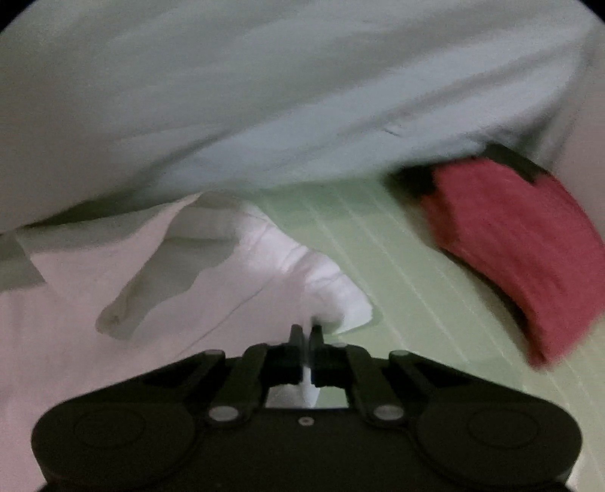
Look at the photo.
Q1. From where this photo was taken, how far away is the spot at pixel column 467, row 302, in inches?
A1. 7.8

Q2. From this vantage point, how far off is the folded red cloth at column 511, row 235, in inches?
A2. 8.1

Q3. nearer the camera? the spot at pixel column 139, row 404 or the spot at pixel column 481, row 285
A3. spot at pixel column 139, row 404

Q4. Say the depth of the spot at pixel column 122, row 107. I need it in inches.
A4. 4.3

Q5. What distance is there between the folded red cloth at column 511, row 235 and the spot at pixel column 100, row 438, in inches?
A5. 11.3

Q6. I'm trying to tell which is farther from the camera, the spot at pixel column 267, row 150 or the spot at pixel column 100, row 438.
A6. spot at pixel column 267, row 150

